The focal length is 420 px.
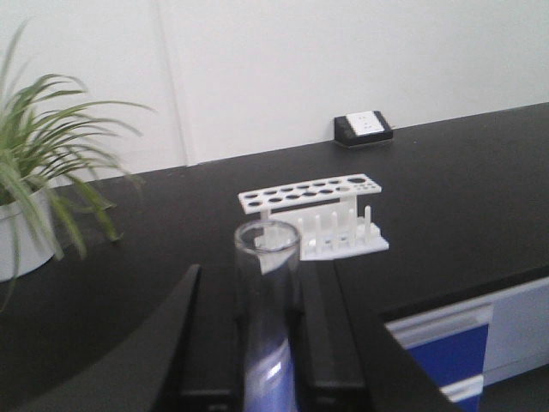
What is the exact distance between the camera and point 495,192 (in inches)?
33.80

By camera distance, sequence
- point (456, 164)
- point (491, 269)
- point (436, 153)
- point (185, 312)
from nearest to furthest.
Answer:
point (185, 312)
point (491, 269)
point (456, 164)
point (436, 153)

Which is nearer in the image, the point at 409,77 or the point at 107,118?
the point at 107,118

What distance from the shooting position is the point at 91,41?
1.008 metres

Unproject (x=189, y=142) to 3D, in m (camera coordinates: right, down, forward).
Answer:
(-0.212, -0.126, 1.161)

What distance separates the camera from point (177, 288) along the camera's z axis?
0.334 feet

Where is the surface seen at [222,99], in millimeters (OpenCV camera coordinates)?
(-120, -244, 1153)

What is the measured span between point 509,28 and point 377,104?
49.9 centimetres

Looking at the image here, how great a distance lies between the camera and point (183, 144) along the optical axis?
3.808ft

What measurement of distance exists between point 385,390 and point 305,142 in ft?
4.014

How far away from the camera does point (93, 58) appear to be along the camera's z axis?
1.022m

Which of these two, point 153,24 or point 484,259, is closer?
point 484,259

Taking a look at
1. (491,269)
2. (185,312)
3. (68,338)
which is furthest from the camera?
(491,269)

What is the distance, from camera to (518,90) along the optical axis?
1.455 metres

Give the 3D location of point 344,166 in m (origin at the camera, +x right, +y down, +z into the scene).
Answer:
(0.197, -0.057, 1.075)

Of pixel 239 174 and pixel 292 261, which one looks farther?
pixel 239 174

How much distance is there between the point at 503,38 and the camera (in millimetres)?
1363

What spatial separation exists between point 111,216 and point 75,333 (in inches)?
14.56

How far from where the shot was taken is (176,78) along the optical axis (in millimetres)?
1093

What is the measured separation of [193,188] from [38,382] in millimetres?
576

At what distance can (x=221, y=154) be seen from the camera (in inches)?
47.53

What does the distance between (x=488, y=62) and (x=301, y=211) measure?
1052 mm

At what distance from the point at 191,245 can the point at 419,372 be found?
0.707 metres
